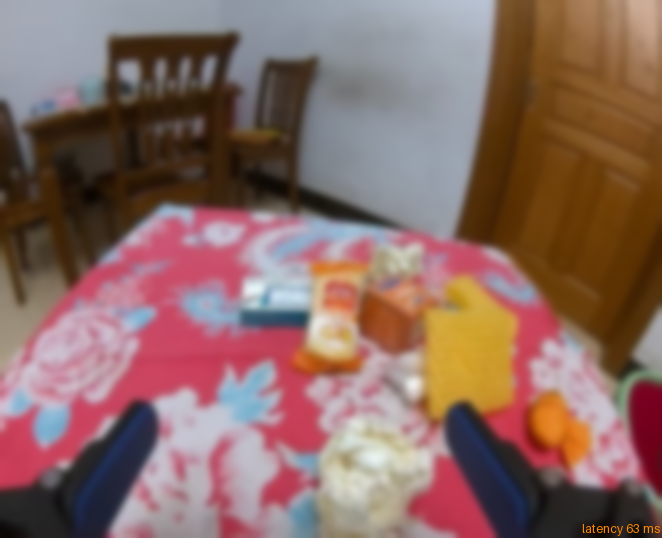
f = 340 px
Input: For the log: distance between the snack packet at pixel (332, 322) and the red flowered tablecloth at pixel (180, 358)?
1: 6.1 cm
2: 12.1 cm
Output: 2
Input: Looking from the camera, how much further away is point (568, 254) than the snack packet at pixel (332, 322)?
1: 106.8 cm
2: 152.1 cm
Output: 1
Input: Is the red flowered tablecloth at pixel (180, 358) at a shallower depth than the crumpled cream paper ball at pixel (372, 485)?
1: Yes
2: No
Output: 2
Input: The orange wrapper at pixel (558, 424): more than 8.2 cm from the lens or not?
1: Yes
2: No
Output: 1
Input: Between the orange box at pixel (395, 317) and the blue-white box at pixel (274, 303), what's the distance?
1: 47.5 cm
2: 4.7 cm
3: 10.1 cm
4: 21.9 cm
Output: 3
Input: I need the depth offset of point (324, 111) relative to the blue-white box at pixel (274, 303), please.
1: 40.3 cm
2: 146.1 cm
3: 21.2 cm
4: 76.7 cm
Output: 2
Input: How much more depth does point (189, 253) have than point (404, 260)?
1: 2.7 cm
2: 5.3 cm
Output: 2
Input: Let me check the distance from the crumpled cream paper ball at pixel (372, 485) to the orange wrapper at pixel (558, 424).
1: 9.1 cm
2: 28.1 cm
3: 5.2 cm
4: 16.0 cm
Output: 4
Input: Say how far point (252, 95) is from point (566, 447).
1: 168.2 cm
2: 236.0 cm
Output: 2
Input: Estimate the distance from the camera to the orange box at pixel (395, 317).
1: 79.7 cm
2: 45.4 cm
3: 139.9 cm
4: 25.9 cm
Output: 4
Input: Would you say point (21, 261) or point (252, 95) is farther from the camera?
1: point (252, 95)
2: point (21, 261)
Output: 1
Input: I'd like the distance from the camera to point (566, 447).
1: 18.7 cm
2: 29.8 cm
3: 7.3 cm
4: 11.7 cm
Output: 1
